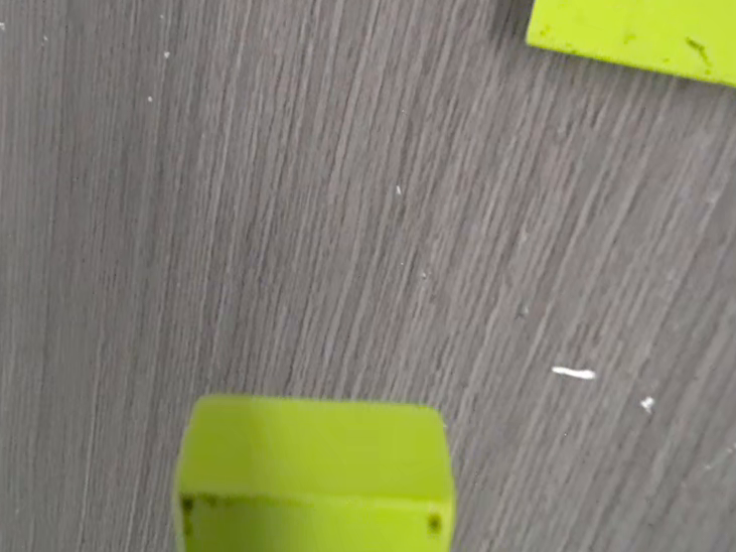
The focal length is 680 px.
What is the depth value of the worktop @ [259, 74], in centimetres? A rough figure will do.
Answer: The camera is 19 cm from the worktop @ [259, 74].
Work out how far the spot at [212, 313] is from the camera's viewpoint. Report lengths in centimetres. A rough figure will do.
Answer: 22 cm, roughly.
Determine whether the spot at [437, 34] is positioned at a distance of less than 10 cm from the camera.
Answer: no
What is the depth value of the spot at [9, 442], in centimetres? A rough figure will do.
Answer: Maybe 29 cm.
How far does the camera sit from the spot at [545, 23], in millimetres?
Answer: 148 mm, roughly.
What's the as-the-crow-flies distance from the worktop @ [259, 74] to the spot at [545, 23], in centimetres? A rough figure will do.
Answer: Best guess: 8 cm.
